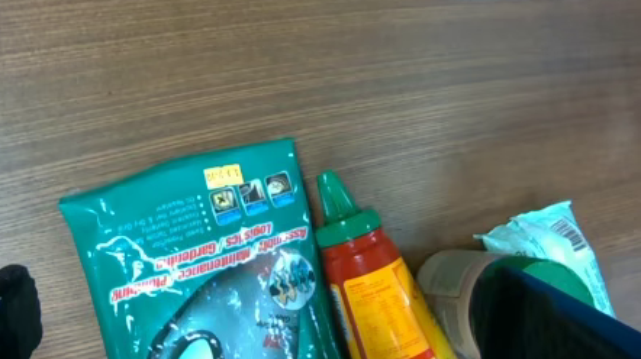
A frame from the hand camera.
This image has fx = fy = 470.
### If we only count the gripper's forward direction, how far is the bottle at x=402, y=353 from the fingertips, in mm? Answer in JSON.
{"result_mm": 102}

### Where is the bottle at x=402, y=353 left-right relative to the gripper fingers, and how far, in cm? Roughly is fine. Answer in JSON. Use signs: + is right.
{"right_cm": 8}

